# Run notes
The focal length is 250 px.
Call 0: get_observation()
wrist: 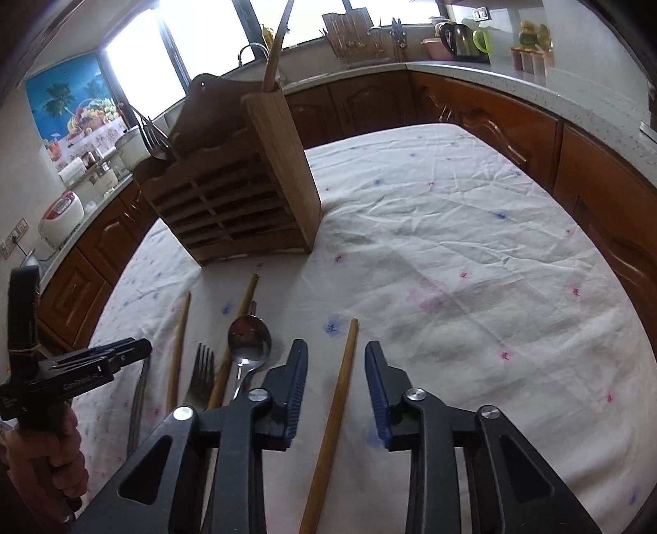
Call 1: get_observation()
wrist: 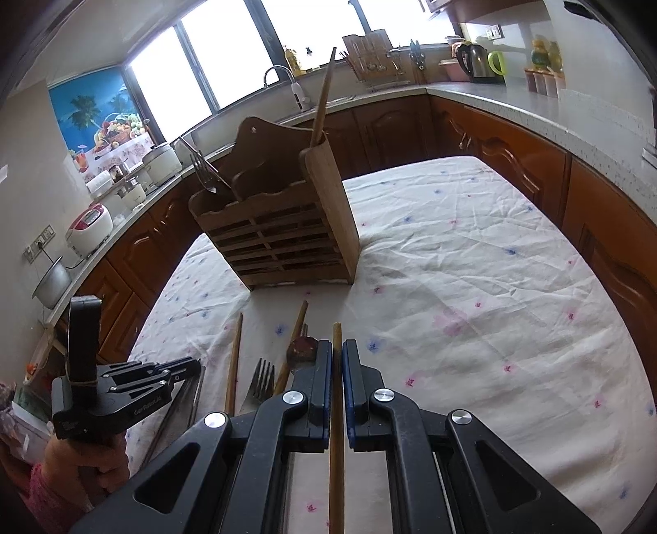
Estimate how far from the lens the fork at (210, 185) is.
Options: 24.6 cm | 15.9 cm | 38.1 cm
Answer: 24.6 cm
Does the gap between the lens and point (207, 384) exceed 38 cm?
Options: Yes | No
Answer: No
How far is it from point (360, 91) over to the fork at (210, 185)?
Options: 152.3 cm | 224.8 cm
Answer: 152.3 cm
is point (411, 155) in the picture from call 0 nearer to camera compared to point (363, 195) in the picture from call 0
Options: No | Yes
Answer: No
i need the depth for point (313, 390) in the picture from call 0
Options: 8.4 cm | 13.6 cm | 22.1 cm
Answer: 13.6 cm
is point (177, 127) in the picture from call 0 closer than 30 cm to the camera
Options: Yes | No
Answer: Yes
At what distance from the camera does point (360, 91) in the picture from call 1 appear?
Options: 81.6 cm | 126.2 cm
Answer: 126.2 cm
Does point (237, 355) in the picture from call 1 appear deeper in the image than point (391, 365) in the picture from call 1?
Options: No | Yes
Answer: Yes
